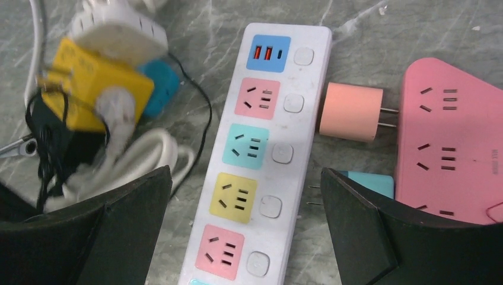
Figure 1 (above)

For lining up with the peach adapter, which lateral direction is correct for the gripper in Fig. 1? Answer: right
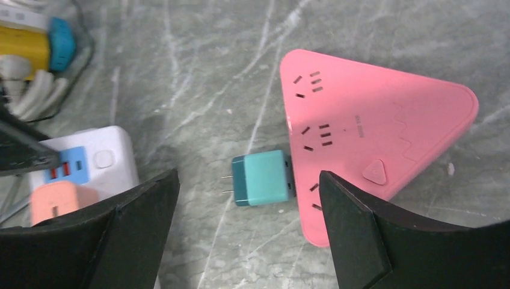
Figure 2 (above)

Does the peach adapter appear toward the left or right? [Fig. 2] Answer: left
